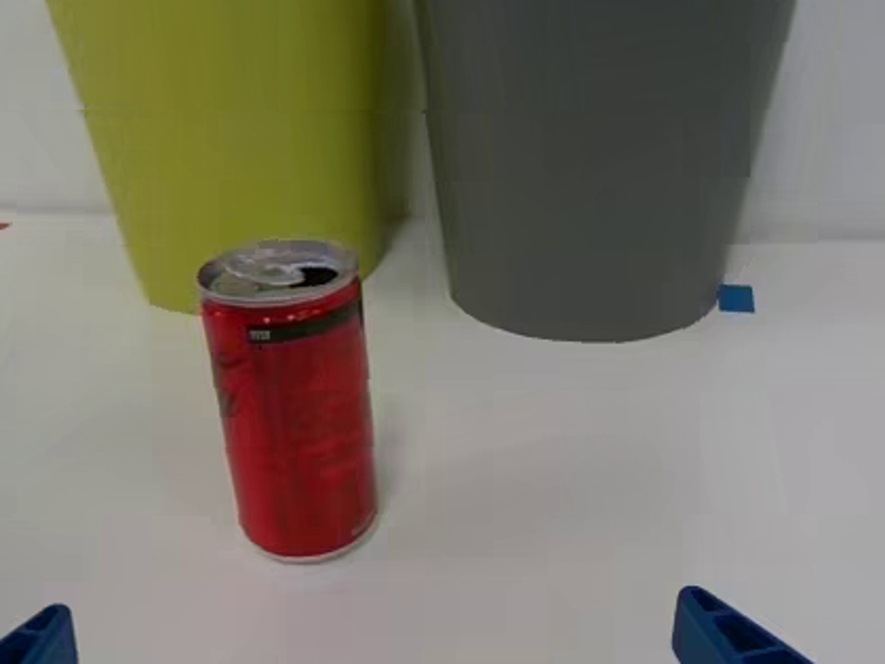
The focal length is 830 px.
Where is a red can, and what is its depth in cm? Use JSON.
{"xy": [285, 344], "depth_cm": 24.8}
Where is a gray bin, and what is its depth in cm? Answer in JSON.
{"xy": [601, 64], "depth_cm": 35.1}
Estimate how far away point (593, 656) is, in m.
0.251
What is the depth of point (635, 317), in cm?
42.0
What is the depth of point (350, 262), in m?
0.268
